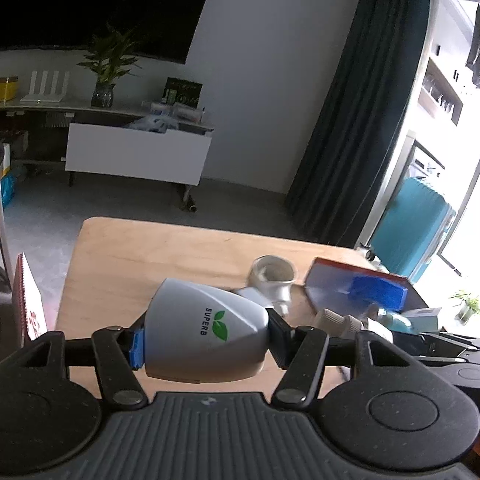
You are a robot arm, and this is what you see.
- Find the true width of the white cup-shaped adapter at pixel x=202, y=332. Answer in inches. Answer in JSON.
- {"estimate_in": 2.2}
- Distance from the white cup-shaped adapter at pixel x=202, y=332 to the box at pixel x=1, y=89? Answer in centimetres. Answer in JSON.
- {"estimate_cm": 151.6}
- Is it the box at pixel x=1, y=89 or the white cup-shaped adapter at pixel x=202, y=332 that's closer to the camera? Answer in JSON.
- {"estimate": "white cup-shaped adapter"}
